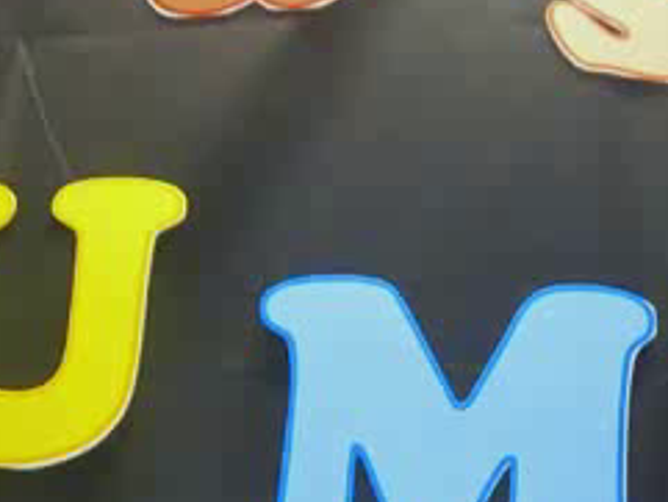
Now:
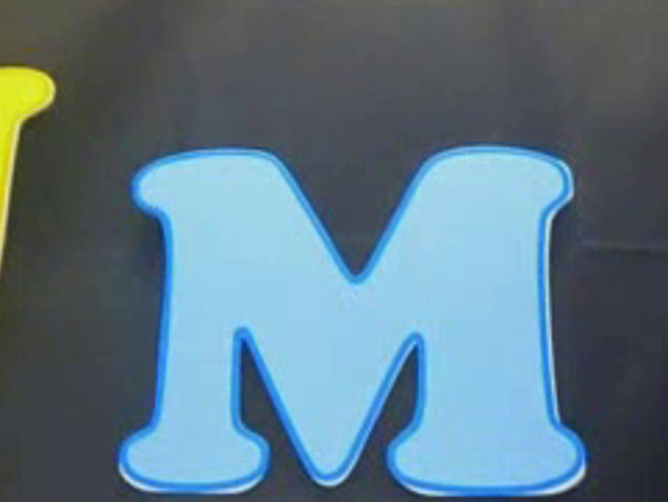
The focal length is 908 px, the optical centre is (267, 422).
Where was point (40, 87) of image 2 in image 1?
[173, 201]
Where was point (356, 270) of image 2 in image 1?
[461, 396]
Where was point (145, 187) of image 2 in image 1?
[271, 306]
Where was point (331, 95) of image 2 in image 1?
[441, 221]
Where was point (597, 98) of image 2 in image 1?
out of view
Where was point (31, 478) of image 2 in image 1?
out of view
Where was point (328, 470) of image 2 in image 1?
out of view
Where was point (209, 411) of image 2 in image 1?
out of view
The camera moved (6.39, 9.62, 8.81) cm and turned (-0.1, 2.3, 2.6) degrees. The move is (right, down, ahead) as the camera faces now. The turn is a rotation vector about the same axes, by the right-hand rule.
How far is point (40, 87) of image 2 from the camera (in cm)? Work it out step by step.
Match in image 1: (173, 201)
Lens distortion: too large to triangulate
Depth ≈ 71.3 cm
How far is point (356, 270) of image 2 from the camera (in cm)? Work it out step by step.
Match in image 1: (461, 396)
Lens distortion: too large to triangulate
Depth ≈ 66.9 cm
